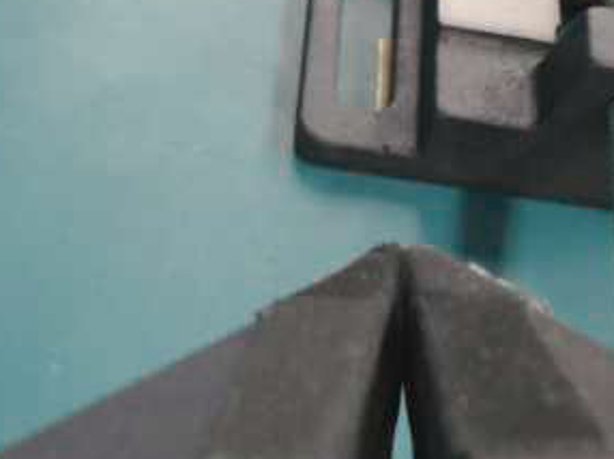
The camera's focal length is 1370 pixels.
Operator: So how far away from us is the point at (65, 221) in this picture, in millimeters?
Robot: approximately 344 millimeters
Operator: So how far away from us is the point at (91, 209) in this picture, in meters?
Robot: approximately 0.347 meters
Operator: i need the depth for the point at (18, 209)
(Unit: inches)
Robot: approximately 13.5 inches
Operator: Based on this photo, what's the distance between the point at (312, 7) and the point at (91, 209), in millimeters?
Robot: approximately 93 millimeters
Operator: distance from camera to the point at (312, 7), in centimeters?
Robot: approximately 39.2 centimeters
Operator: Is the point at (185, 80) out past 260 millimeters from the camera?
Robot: yes
